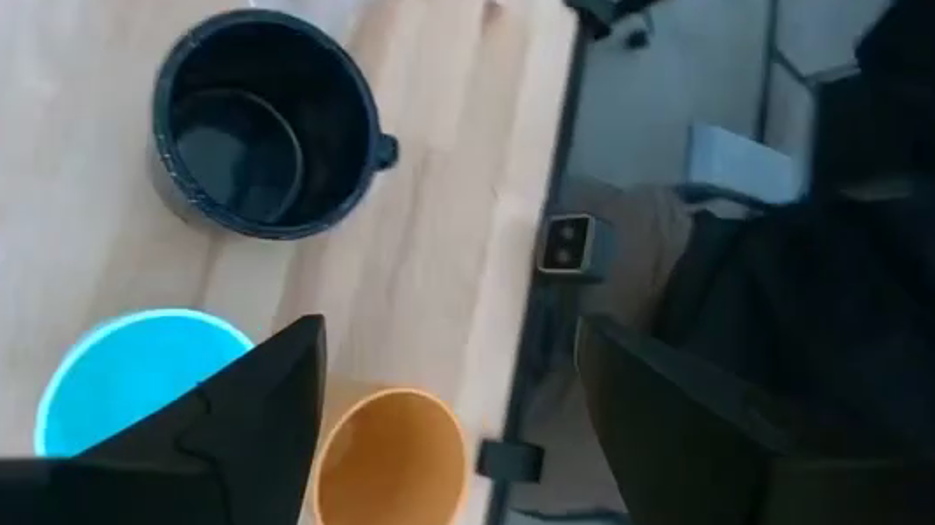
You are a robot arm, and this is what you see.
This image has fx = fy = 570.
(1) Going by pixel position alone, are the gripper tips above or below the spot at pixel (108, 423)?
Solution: Above.
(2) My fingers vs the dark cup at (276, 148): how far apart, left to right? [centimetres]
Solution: 8.7 centimetres to the left.
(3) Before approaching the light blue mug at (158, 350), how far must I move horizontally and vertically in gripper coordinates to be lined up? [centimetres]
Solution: 12.0 centimetres to the left; 7.6 centimetres down.
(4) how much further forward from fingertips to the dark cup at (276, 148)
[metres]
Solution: 0.244 metres.
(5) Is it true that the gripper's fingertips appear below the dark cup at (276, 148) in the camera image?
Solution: Yes.
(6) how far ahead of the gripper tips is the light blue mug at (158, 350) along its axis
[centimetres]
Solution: 12.6 centimetres.
